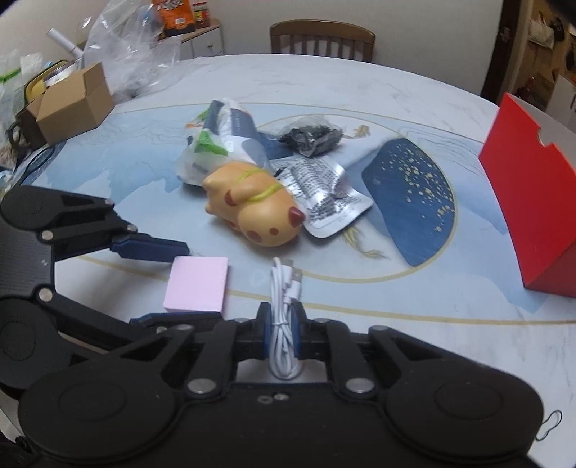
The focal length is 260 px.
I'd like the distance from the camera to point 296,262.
The camera sees point 296,262 at a depth of 19.5 cm.
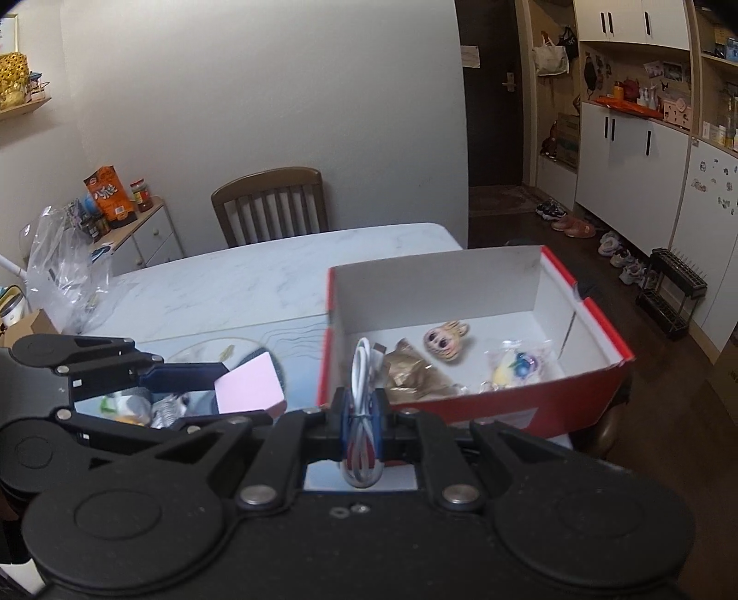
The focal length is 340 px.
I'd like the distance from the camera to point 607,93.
The camera sees point 607,93 at a depth of 155.6 cm.
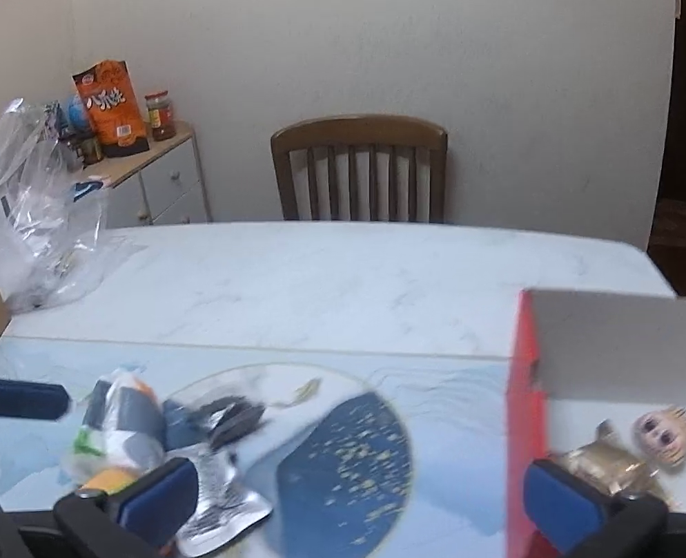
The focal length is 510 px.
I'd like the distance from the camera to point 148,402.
The camera sees point 148,402 at a depth of 39.5 cm.
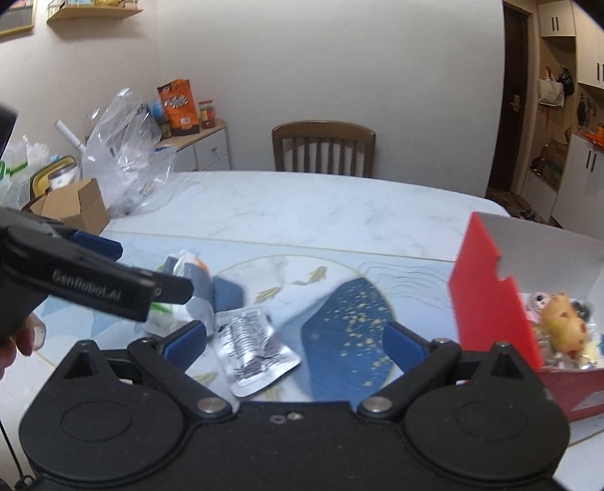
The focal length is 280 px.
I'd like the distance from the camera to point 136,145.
The camera sees point 136,145 at a depth of 62.1 cm.
